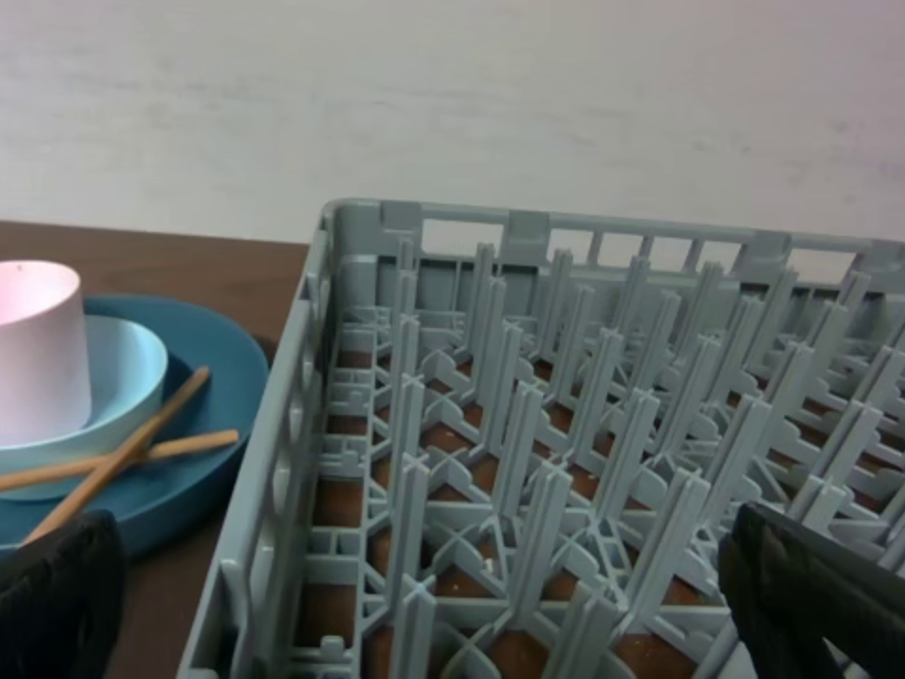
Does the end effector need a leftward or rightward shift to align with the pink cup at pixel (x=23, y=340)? left
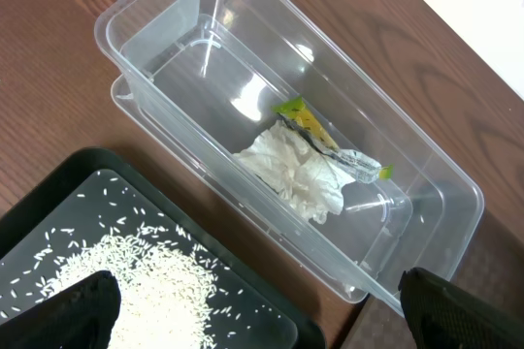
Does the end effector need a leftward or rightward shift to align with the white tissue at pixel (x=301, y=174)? right
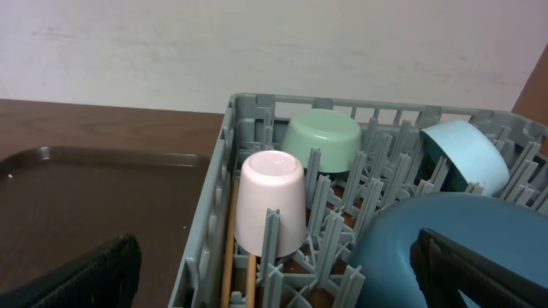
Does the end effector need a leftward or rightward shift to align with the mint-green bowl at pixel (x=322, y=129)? right
